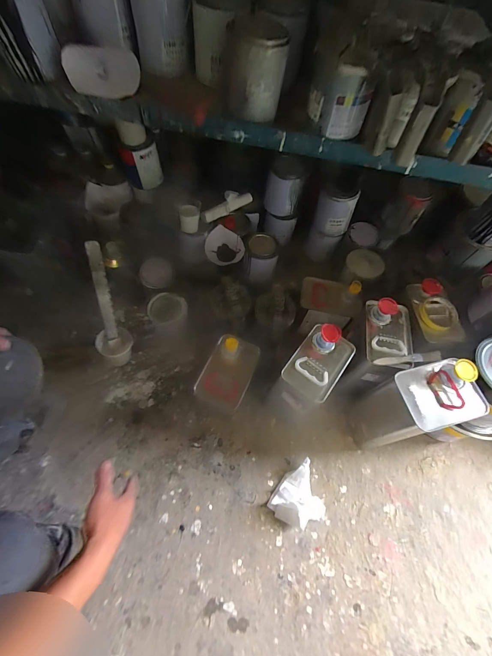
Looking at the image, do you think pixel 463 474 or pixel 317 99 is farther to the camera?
pixel 463 474

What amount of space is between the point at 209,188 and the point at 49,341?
0.700 metres

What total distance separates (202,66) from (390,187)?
1.874ft

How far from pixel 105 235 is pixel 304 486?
916mm

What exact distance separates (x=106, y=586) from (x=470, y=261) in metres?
1.274

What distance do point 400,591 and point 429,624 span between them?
78 mm

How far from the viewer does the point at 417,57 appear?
463mm

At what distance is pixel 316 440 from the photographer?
32.78 inches

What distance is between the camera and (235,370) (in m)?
0.762

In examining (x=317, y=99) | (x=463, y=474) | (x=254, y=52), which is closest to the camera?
(x=254, y=52)

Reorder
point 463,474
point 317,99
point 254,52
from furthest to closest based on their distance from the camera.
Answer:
point 463,474
point 317,99
point 254,52

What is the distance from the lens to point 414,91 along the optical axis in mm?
484

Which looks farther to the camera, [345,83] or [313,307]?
[313,307]

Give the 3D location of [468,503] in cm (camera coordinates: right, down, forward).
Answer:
(57.2, 45.1, 79.1)

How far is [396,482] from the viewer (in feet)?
2.636

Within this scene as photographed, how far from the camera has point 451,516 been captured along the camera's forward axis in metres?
0.774

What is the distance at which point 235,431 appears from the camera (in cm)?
83.1

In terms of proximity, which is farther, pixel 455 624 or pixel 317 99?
pixel 455 624

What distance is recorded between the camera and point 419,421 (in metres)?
0.592

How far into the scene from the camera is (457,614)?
69.7 cm

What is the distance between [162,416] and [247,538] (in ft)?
1.190

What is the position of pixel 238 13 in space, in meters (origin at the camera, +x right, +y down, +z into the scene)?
(-0.014, -0.553, 0.541)

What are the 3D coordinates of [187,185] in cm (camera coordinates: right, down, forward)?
(-20.2, -49.2, 106.0)
